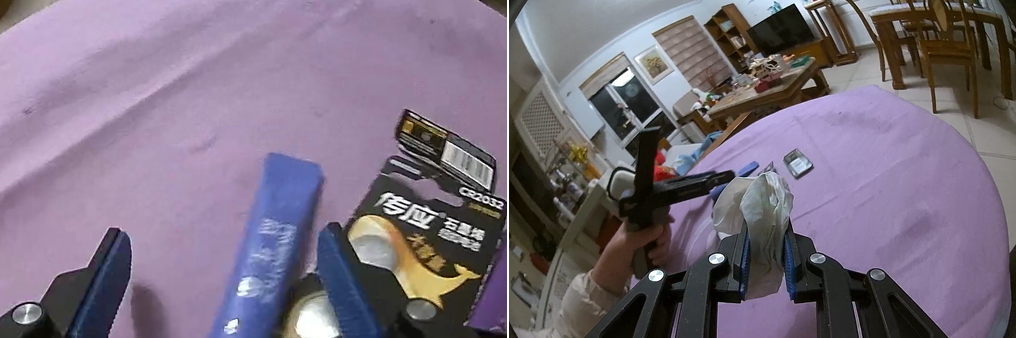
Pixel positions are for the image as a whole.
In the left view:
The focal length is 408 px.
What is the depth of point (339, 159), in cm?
16.9
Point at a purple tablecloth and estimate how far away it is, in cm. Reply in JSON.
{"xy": [116, 103], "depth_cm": 17.5}
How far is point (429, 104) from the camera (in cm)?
19.9
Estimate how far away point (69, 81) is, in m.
0.18
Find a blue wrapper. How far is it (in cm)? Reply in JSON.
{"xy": [263, 274], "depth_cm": 12.1}
